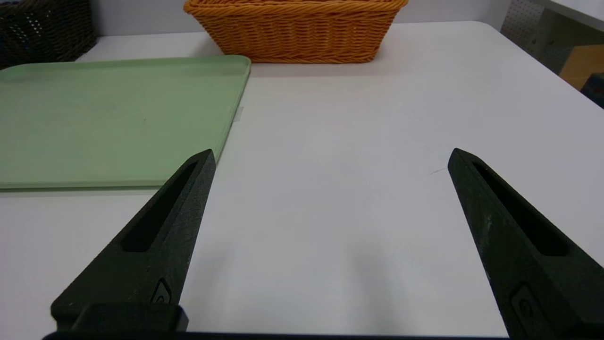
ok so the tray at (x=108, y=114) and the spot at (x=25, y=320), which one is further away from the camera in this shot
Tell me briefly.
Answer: The tray at (x=108, y=114) is the more distant one.
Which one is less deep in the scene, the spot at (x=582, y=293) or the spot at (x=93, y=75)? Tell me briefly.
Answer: The nearer one is the spot at (x=582, y=293).
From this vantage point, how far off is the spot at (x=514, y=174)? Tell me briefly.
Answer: The camera is 26.0 centimeters from the spot at (x=514, y=174).
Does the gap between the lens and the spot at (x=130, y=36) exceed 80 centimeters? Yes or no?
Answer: no
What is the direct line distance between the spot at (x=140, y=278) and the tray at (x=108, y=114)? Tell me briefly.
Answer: Estimated: 37.2 centimeters.
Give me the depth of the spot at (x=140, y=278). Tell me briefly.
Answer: Around 6.5 centimeters.
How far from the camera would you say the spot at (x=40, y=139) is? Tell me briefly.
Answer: 33.1 centimeters or so.
